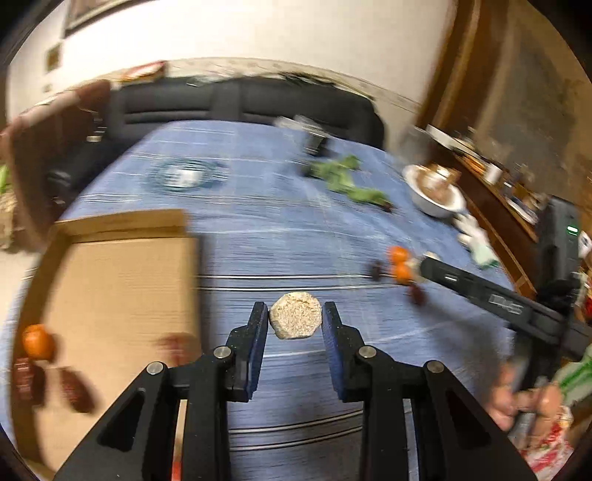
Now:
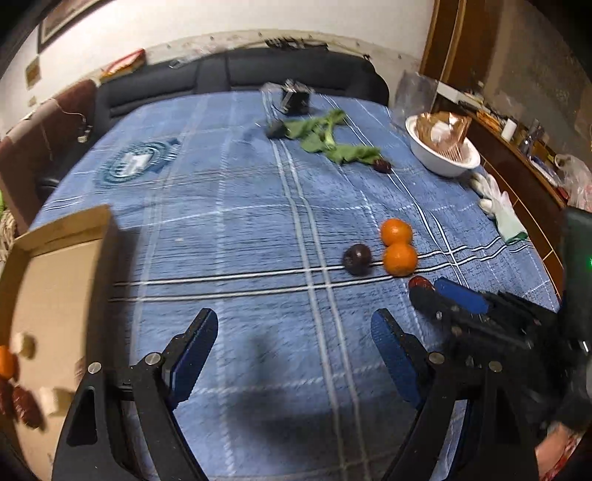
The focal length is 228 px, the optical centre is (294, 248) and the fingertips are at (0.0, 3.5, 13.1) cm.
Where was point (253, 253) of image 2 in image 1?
[305, 262]
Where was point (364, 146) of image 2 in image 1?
[374, 190]
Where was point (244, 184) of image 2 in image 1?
[290, 211]
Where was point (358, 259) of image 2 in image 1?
[377, 270]
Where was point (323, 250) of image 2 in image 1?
[352, 264]
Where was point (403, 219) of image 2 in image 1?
[403, 247]
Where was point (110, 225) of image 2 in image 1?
[185, 228]
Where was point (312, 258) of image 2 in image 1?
[345, 268]
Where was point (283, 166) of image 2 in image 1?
[317, 201]
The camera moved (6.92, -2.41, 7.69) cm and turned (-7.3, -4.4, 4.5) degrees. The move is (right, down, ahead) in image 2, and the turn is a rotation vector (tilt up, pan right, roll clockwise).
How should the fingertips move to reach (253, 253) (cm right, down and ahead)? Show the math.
Same point in image 1: (305, 262)
Lens distortion: small
With the camera's turn undone = (305, 262) rotated by (7.3, 4.4, -4.5) degrees = (323, 231)
Shift in x = 323 - 253 = 70 px
Pixels from centre = 323 - 294 = 29 px
Depth = (focal length × move right - pixels from centre × move ahead) / shift = (228 × 6.92 - 29 × 7.69) / 70 = (1577.76 - 223.01) / 70 = 1354.75 / 70 = 19.4 cm
Right of the camera = (x - centre x) × depth / focal length = (253 - 294) × 19.4 / 228 = -3.5 cm
Down from the camera = (y - centre y) × depth / focal length = (253 - 248) × 19.4 / 228 = 0.4 cm
Offset = (right, down, depth) - fingertips = (-3.5, 0.4, 19.4) - (0.0, 3.5, 13.1) = (-3.5, -3.1, 6.3) cm
Is that point where the fingertips would close? no
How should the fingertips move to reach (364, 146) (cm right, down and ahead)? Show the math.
Same point in image 1: (374, 190)
Lens distortion: noticeable, but triangulation still works here
With the camera's turn undone = (374, 190) rotated by (7.3, 4.4, -4.5) degrees = (392, 148)
Shift in x = 392 - 364 = 28 px
Pixels from centre = 392 - 294 = 98 px
Depth = (focal length × move right - pixels from centre × move ahead) / shift = (228 × 6.92 - 98 × 7.69) / 28 = (1577.76 - 753.62) / 28 = 824.14 / 28 = 29.4 cm
Right of the camera ≈ 10.1 cm
Down from the camera ≈ -14.7 cm
Offset = (right, down, depth) - fingertips = (10.1, -14.7, 29.4) - (0.0, 3.5, 13.1) = (10.1, -18.2, 16.3) cm
Is that point where the fingertips would close? no
